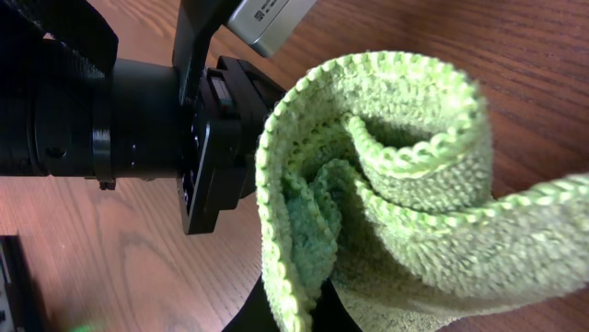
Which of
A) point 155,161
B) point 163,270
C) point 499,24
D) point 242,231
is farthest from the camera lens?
point 163,270

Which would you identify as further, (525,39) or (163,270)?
(163,270)

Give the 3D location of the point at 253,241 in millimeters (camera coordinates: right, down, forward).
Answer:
(-31, 61, 239)

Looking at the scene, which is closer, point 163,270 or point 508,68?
point 508,68

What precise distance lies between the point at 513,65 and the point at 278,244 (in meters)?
0.190

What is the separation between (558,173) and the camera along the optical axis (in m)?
0.155

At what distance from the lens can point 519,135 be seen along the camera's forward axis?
0.167 metres

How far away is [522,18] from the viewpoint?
179 mm

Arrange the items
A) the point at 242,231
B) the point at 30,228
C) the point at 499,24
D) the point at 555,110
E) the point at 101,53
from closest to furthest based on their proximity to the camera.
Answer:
the point at 101,53, the point at 555,110, the point at 499,24, the point at 242,231, the point at 30,228

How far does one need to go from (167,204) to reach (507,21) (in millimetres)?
313

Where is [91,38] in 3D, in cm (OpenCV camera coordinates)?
(-6.8, -4.3, 10.0)

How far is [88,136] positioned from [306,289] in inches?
4.02

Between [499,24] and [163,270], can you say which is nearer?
[499,24]

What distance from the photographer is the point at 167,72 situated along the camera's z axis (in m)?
0.137

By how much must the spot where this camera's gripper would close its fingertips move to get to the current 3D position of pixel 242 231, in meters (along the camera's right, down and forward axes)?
(-0.041, 0.020, 0.152)

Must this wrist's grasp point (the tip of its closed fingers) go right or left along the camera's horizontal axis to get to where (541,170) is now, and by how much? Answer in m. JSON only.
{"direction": "right", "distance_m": 0.134}

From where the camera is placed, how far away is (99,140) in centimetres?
11.5

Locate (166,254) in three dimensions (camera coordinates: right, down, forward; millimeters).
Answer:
(-121, 87, 286)

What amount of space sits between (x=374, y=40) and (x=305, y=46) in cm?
6.0

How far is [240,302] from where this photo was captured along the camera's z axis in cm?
23.3

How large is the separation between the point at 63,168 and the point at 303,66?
0.617 feet

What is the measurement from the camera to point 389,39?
219 millimetres

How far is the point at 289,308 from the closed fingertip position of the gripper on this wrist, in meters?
0.038

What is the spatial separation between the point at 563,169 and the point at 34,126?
0.240 meters

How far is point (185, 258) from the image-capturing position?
0.891 feet

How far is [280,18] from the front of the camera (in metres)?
0.116

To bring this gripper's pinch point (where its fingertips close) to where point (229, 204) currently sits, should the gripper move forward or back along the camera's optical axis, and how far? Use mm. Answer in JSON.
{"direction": "forward", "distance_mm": 39}
